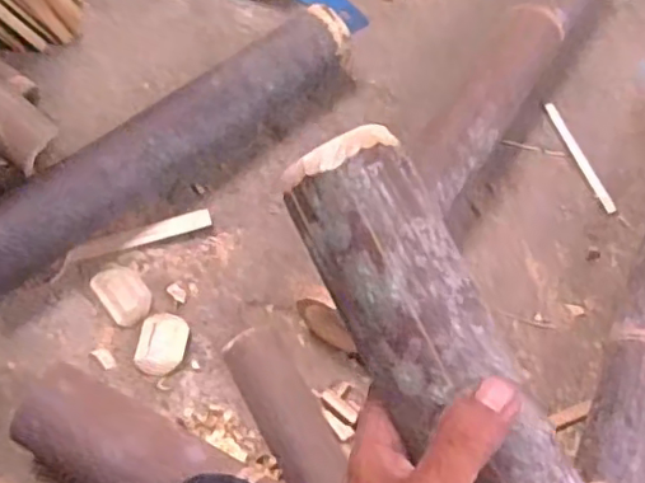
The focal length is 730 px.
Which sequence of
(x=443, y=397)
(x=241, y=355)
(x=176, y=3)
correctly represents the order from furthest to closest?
(x=176, y=3), (x=241, y=355), (x=443, y=397)

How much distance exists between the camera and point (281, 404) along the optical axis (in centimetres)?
70.3

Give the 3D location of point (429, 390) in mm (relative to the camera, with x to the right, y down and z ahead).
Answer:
(47, 66, 325)

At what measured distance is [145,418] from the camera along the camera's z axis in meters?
0.628

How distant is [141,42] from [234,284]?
361mm

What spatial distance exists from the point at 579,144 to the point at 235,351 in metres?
0.494

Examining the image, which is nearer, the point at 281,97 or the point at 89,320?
the point at 89,320

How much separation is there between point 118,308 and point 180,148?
184 millimetres

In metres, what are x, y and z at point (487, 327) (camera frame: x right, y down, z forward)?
(0.074, 0.039, 0.333)

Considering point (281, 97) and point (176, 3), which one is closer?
point (281, 97)

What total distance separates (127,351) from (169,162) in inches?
8.12

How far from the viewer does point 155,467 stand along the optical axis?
0.621 meters

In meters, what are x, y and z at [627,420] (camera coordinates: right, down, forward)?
(0.277, 0.162, 0.677)

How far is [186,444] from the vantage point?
24.64 inches

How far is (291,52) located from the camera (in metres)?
0.828

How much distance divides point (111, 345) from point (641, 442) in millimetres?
504

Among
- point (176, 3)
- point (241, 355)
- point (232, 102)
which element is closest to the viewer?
point (241, 355)

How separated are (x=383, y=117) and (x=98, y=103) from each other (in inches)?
13.54

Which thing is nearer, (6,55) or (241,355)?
(241,355)

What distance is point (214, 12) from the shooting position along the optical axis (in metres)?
0.946

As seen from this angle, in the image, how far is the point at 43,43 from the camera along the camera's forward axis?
875 millimetres

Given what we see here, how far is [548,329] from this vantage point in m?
0.795

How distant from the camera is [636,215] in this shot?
0.859m
